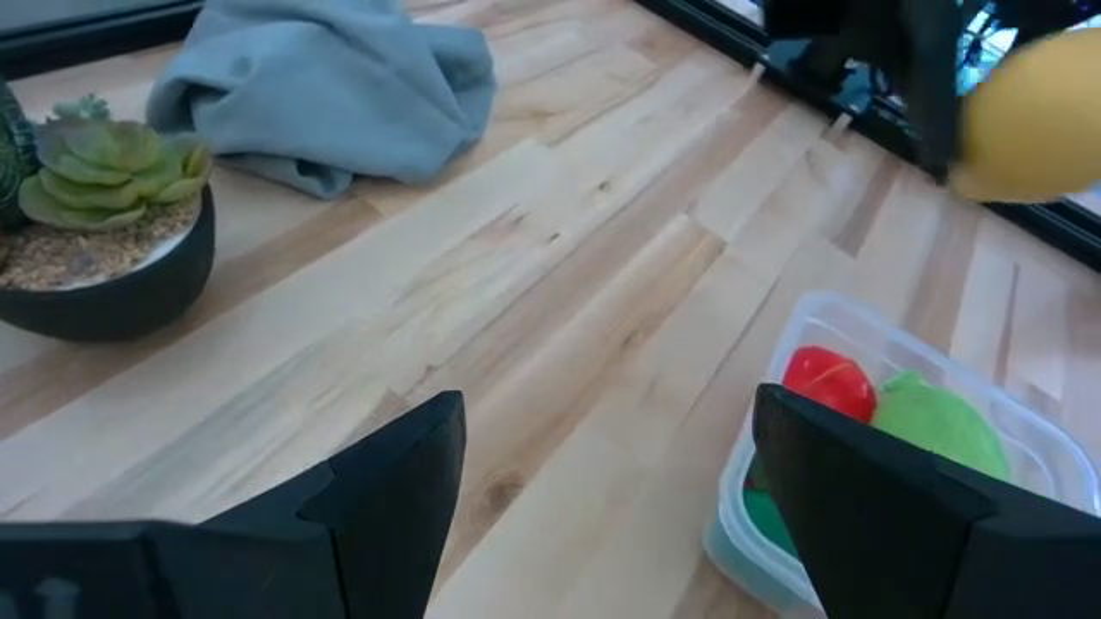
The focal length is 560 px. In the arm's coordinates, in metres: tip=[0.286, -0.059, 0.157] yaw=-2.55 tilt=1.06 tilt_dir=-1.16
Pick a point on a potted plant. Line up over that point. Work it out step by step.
Potted plant: pixel (105, 191)
Where the gripper would land: (458, 600)
Error right in the picture ~ -0.170 m
Error up in the picture ~ 0.125 m
Picture right, in the arm's axes = (cos(yaw), sin(yaw)) = (cos(-2.55), sin(-2.55)) = (-0.830, -0.558)
Picture up, in the arm's axes = (-sin(yaw), cos(yaw)) = (0.558, -0.830)
Move = error right * picture right + error up * picture up = -0.170 * (-0.830, -0.558) + 0.125 * (0.558, -0.830) = (0.211, -0.009) m
New position = tip + move = (0.286, -0.059) + (0.211, -0.009) = (0.497, -0.068) m
Distance to move = sqrt(0.211**2 + (-0.009)**2) = 0.211 m
Already lined up (within 0.02 m)? 0.211 >= 0.02, so no
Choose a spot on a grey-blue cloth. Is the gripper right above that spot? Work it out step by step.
Grey-blue cloth: pixel (327, 91)
Where the gripper would land: (458, 600)
Error right in the picture ~ -0.118 m
Error up in the picture ~ 0.264 m
Picture right, in the arm's axes = (cos(yaw), sin(yaw)) = (cos(-2.55), sin(-2.55)) = (-0.830, -0.558)
Picture up, in the arm's axes = (-sin(yaw), cos(yaw)) = (0.558, -0.830)
Move = error right * picture right + error up * picture up = -0.118 * (-0.830, -0.558) + 0.264 * (0.558, -0.830) = (0.245, -0.153) m
New position = tip + move = (0.286, -0.059) + (0.245, -0.153) = (0.531, -0.212) m
Distance to move = sqrt(0.245**2 + (-0.153)**2) = 0.289 m
Lined up (within 0.02 m)? 0.289 >= 0.02, so no
